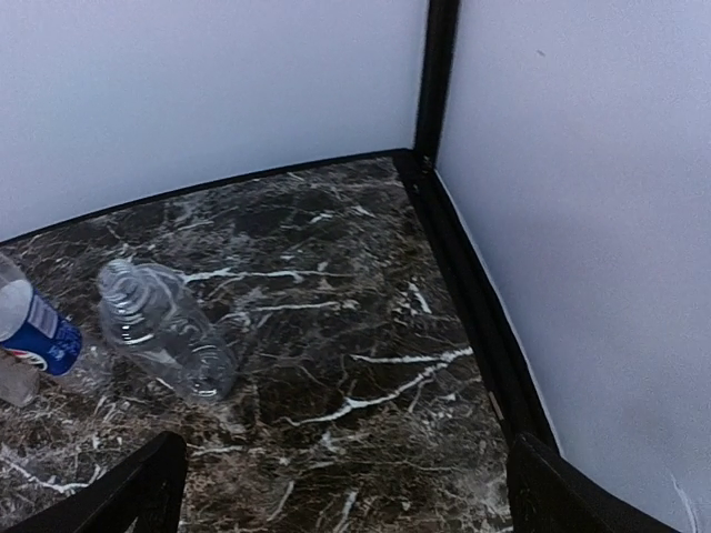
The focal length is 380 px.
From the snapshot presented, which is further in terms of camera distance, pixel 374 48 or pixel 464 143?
pixel 464 143

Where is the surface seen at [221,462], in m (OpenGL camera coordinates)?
(-0.110, -0.174, -0.296)

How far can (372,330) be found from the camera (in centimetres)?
36.9

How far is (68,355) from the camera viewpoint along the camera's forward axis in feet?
0.892

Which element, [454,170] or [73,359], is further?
[454,170]

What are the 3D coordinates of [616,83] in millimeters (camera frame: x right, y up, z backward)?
(188, 128, -197)

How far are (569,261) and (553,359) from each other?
10.5 centimetres

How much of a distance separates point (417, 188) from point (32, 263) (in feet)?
1.869

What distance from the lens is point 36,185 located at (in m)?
0.432

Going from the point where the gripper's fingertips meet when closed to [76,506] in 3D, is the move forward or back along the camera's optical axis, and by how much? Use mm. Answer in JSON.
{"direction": "back", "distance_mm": 42}

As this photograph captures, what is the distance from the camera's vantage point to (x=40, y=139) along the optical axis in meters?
0.381

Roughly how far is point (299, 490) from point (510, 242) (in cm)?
32.9

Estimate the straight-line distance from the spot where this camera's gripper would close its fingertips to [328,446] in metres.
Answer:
0.237

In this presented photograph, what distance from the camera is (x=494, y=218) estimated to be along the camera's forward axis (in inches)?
16.47

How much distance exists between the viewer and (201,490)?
0.281 m

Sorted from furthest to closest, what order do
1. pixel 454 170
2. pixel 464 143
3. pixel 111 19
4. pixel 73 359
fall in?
pixel 454 170
pixel 464 143
pixel 111 19
pixel 73 359

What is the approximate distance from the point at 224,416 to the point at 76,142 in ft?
1.330

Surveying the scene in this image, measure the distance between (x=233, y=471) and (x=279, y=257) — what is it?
23.3cm

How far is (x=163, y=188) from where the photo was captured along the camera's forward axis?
51.1 cm

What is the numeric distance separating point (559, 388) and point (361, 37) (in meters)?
0.449

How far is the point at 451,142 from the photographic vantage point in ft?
1.596

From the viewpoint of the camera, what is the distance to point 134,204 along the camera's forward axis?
49.6 centimetres

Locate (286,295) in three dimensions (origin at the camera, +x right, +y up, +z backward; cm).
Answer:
(-6.2, -3.0, -39.4)

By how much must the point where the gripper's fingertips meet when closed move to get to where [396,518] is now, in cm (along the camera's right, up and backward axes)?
(4.2, -15.7, -17.4)

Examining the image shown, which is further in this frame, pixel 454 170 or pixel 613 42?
pixel 454 170

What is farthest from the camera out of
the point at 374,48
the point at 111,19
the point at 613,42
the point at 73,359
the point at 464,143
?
the point at 464,143

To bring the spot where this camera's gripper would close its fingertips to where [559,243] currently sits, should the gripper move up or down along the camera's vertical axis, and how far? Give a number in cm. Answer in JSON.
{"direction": "up", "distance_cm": 7.4}
